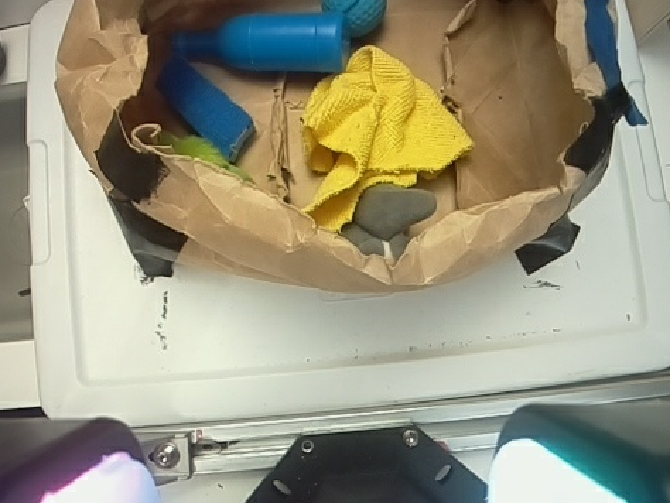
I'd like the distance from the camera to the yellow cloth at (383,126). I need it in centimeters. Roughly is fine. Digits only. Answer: 27
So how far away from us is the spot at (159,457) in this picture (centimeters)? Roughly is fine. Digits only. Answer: 26
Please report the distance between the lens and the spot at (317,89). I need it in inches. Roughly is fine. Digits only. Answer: 11
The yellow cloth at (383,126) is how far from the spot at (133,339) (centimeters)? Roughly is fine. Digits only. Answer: 20
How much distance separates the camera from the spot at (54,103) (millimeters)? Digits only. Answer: 300
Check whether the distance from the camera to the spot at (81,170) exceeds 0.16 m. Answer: Yes
